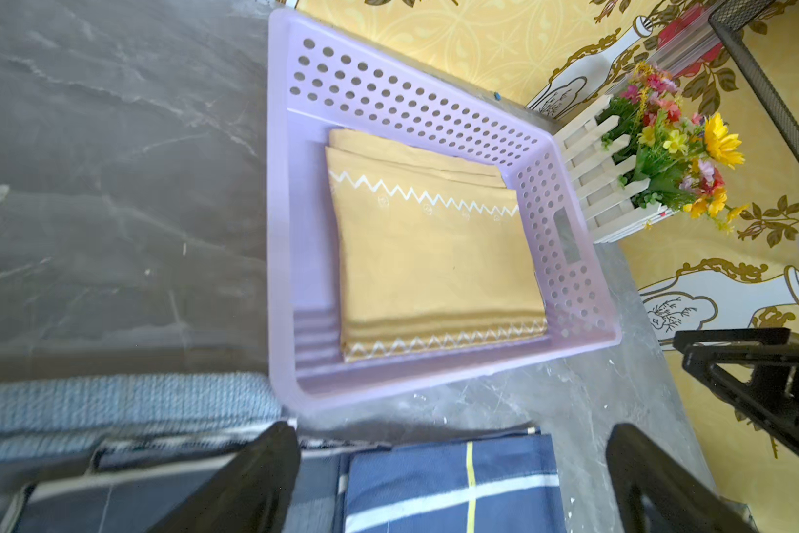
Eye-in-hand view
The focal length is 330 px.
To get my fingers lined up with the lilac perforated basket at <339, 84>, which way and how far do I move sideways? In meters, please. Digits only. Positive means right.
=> -0.098
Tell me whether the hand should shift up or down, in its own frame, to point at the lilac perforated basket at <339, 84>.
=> up
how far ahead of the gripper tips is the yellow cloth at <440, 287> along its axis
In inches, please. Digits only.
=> 8.0
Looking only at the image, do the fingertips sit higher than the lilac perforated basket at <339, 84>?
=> no
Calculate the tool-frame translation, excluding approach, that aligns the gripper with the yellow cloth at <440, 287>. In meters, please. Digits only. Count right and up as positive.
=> -0.007, -0.079
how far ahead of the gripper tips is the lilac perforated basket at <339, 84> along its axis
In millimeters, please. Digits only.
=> 267
